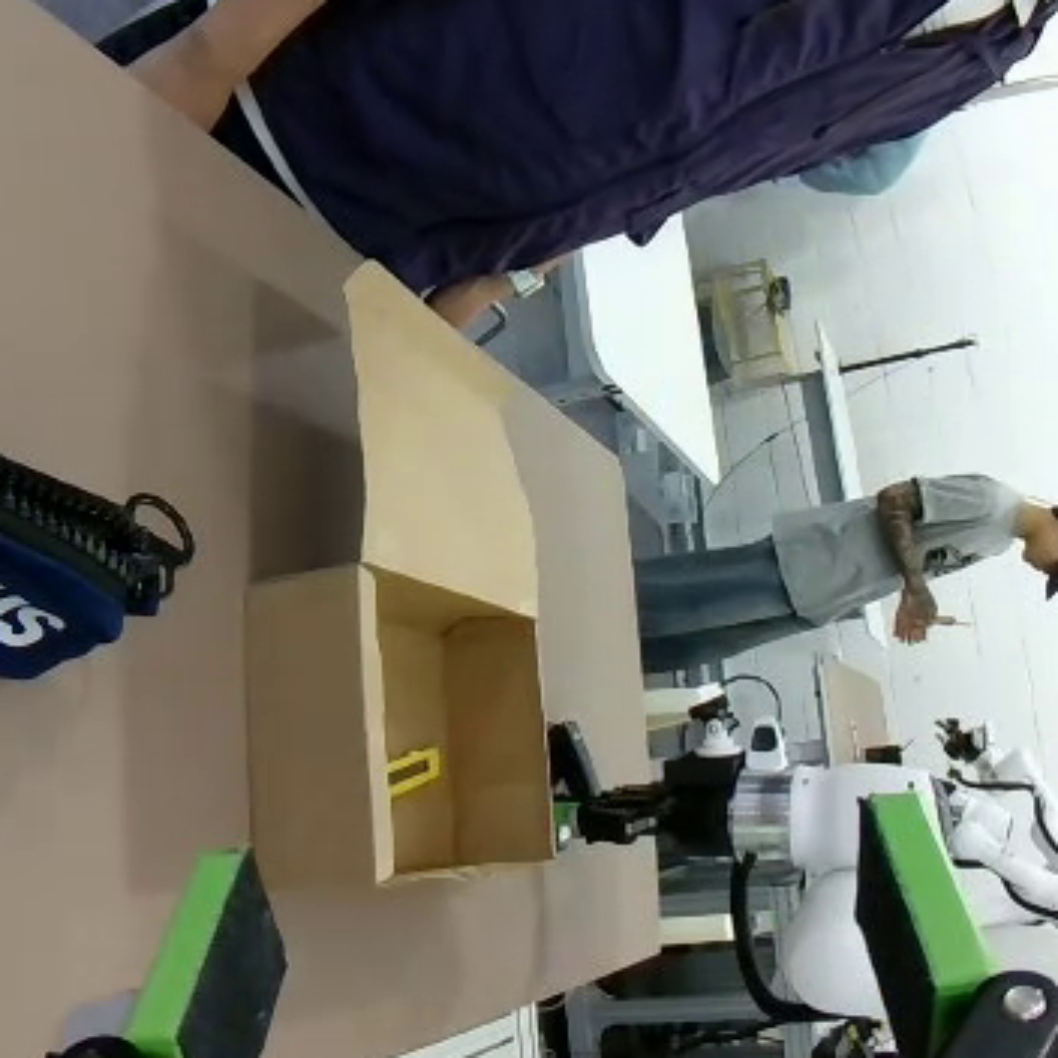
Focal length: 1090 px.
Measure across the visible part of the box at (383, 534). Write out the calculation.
True size ≈ 41.9 cm
Endpoints: (366, 268), (406, 880)
Apparent size = sqrt((406 - 366)^2 + (880 - 268)^2) = 613 px
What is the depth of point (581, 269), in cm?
133.7
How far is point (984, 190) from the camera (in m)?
4.30
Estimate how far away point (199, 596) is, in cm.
59.8
